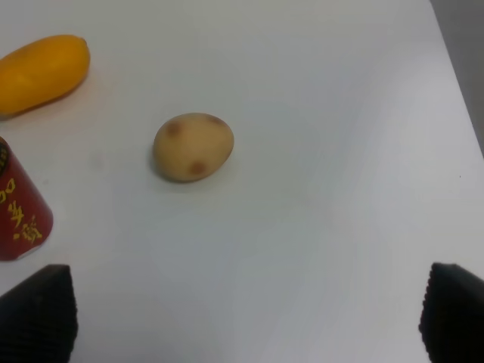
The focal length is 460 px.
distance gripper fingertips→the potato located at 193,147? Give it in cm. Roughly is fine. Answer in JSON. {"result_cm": 30}
